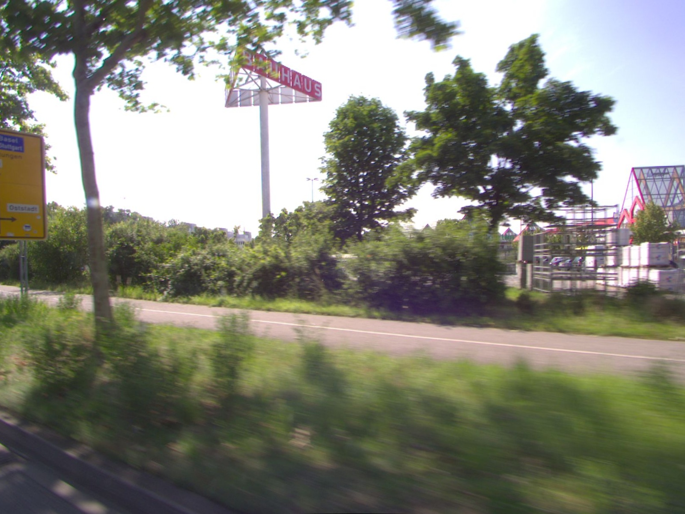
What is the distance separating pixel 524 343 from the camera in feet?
24.3

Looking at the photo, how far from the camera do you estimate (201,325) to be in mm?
9862

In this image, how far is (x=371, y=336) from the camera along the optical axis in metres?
8.32

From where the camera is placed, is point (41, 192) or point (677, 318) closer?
point (677, 318)

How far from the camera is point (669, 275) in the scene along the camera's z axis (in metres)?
19.5

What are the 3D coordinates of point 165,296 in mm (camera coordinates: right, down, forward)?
(-6966, 1485, 16744)

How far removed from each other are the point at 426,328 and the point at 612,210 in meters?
12.2

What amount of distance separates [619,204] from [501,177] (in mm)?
6408

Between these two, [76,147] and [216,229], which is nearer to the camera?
[76,147]

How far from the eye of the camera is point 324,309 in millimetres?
12008

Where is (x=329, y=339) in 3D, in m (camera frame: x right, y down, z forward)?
(-0.24, 1.51, 7.96)

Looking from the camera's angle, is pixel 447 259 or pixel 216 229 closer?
pixel 447 259

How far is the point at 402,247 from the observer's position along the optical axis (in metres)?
11.1

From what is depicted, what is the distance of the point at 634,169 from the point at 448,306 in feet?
233

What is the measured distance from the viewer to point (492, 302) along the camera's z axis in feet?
34.5

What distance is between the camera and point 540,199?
15929 mm

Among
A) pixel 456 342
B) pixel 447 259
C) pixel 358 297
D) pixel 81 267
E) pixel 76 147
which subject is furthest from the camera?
pixel 81 267

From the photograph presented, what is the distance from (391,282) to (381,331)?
2.52 metres

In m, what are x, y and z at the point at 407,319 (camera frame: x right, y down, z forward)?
(1.63, 1.50, 10.41)

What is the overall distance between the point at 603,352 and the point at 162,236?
68.7 feet

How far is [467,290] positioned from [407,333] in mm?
2670

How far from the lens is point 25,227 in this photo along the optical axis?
42.2 ft

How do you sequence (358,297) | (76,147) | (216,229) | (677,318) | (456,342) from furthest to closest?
1. (216,229)
2. (358,297)
3. (677,318)
4. (456,342)
5. (76,147)
